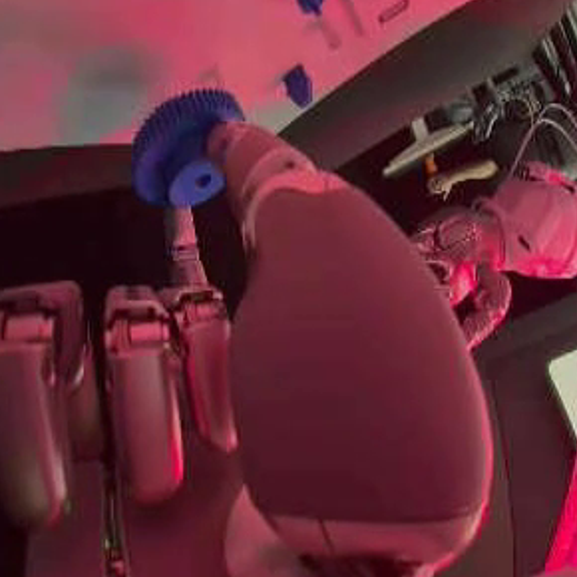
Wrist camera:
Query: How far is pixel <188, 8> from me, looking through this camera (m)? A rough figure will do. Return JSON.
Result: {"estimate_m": 0.09}
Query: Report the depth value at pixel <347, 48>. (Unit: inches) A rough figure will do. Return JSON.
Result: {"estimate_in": 7}
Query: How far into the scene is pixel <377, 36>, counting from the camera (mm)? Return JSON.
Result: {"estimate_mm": 178}
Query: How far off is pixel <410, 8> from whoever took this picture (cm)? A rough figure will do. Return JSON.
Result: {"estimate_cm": 15}
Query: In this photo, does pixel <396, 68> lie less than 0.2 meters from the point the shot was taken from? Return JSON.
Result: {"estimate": false}
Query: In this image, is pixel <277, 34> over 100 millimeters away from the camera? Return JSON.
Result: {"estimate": true}
